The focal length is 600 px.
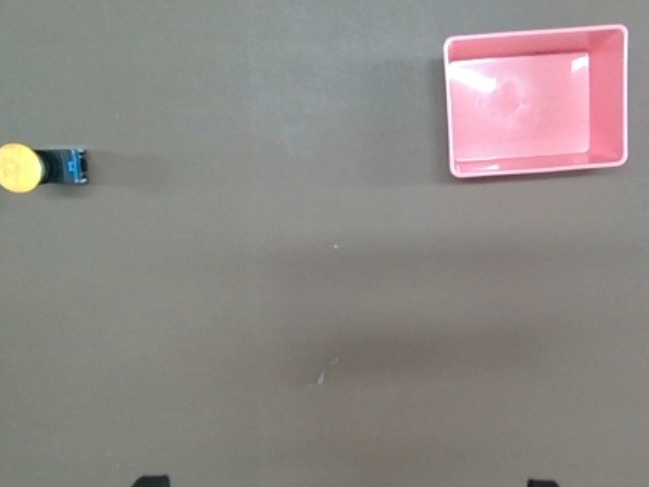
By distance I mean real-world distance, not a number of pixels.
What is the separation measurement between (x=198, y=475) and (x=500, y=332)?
341mm

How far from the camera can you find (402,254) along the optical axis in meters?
0.57

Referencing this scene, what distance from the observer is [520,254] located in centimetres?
55.5

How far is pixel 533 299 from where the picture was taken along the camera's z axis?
560mm

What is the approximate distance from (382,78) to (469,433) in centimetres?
35.5

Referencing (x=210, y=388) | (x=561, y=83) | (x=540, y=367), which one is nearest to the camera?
(x=561, y=83)

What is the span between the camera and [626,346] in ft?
1.83

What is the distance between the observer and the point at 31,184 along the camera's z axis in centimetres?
51.0

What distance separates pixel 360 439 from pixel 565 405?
0.690 ft

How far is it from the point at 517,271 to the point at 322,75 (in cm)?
25.5

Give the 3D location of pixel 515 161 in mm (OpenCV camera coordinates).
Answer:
(172, -74, 530)

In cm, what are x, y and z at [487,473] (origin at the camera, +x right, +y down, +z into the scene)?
(16.8, 23.8, 59.3)

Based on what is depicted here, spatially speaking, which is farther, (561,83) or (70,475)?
(70,475)

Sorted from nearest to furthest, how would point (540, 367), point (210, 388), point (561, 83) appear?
1. point (561, 83)
2. point (540, 367)
3. point (210, 388)

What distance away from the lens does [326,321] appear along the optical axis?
584mm

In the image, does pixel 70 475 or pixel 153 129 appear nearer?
pixel 153 129

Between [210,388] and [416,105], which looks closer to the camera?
[416,105]

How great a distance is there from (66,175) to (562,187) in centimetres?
44.3

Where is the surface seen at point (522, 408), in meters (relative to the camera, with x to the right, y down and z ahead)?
(0.198, 0.166, 0.579)

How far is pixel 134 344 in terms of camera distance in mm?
608

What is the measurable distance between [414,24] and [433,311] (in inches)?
10.35

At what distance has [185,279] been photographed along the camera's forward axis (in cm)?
59.2

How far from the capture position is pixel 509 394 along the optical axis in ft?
1.90
